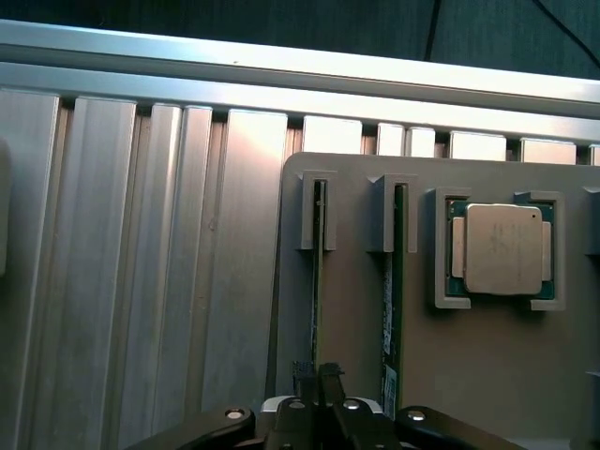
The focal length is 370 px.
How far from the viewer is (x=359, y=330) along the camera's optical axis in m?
0.182

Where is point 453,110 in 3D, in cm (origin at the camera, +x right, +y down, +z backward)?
(8.5, -6.6, -20.2)

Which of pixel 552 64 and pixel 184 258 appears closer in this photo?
pixel 184 258

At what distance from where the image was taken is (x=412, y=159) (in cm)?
19.1

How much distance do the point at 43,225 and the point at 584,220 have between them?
0.921 feet

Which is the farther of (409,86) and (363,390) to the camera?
(409,86)

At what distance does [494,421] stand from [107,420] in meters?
0.194

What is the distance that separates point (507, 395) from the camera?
7.25 inches

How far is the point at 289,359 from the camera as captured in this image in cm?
18.2

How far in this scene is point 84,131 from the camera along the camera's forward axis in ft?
0.624

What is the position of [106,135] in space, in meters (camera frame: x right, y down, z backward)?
(-0.100, -0.049, -0.191)

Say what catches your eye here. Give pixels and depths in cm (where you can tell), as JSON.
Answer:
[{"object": "ram", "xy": [319, 272]}, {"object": "processor", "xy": [504, 248], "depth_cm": 17.4}, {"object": "grey holder", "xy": [352, 318], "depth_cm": 18.2}]

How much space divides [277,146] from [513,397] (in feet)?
0.576

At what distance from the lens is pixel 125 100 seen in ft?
0.634

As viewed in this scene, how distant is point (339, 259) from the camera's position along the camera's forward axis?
18.5 centimetres

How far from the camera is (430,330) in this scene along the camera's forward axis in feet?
0.602

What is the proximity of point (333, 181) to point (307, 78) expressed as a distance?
0.070 m
